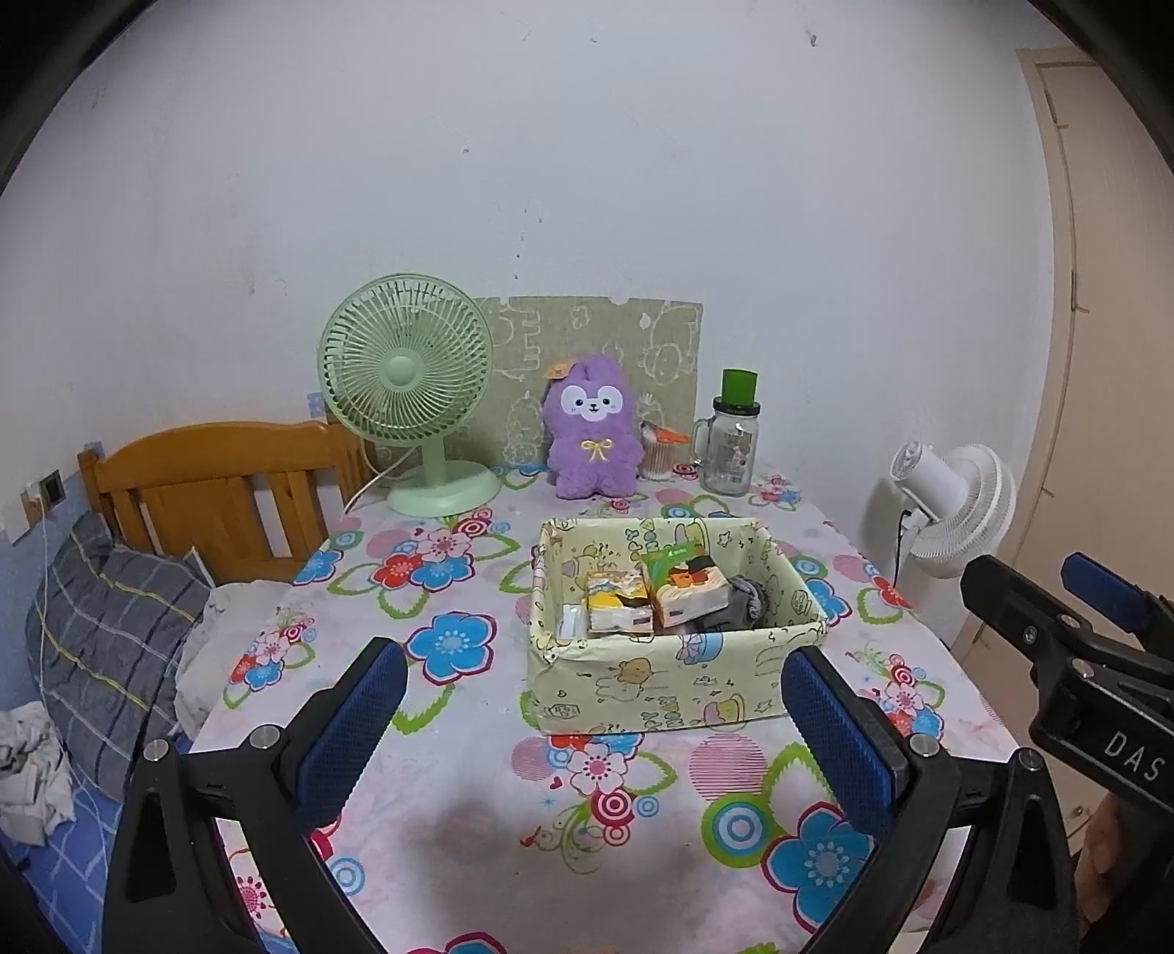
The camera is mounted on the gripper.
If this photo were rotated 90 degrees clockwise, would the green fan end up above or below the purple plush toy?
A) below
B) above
B
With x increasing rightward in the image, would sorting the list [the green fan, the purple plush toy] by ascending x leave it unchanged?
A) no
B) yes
B
